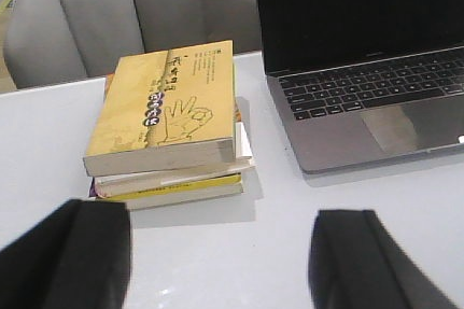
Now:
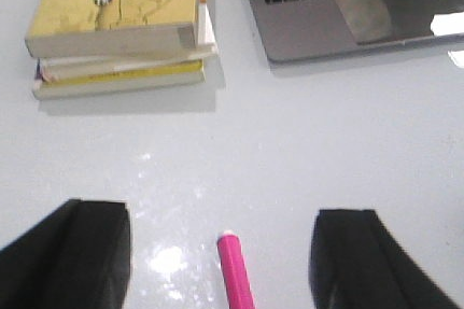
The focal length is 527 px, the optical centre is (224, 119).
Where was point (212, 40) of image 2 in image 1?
[249, 154]
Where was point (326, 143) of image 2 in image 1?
hidden
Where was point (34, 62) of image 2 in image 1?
[89, 181]
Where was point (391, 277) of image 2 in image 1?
on the gripper
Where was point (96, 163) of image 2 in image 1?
[145, 272]
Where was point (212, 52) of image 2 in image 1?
[250, 164]
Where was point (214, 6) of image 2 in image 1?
[249, 124]
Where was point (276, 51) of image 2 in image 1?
[308, 162]
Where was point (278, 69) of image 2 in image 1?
[311, 179]
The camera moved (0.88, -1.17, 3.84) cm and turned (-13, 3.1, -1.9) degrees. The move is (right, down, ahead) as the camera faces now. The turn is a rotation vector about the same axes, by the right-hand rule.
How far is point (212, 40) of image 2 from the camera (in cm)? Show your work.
Match in image 1: (249, 154)
Lens distortion: small
With the camera's turn undone = (249, 154) rotated by (13, -3.1, 1.9) degrees = (221, 34)
Disparity in x = 221 - 212 = 9 px, too small to triangulate
Depth by eye ≈ 47.0 cm
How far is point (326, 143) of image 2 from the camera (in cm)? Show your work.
Match in image 1: hidden, so can't triangulate
Depth by eye ≈ 42.6 cm
